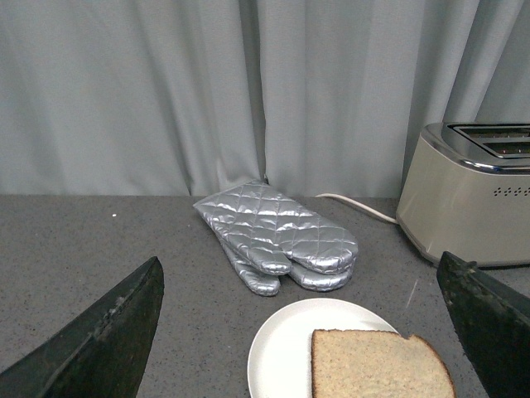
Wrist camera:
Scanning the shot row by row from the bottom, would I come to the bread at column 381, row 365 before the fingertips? Yes.
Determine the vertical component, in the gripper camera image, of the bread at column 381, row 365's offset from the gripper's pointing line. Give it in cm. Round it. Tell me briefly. 26 cm down in the tool frame.
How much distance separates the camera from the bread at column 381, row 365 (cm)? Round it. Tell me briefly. 35 cm, roughly.
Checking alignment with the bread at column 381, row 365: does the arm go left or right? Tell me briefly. Right, as far as I can tell.
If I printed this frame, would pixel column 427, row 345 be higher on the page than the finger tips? No.
